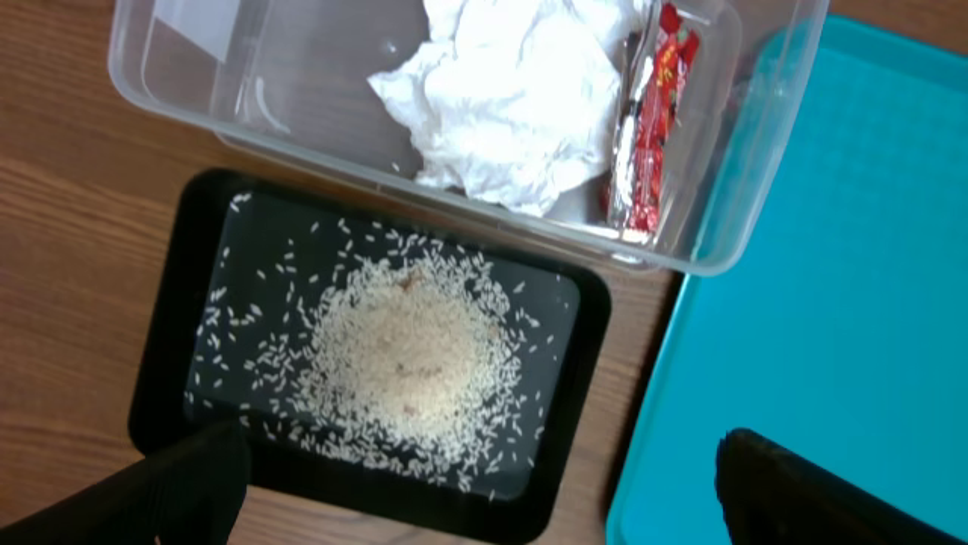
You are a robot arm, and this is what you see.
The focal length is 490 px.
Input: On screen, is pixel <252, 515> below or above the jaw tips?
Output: below
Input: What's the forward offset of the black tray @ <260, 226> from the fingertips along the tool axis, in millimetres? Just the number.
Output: 239
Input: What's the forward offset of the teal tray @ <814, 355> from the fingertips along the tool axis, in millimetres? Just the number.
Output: 217
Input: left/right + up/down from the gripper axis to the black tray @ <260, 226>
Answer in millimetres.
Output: 151 to the left; 44 down
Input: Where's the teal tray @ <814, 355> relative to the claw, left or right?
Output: right
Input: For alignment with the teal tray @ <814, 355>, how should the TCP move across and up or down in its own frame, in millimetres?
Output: 235 to the right; 133 down
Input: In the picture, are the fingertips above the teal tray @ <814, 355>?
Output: no
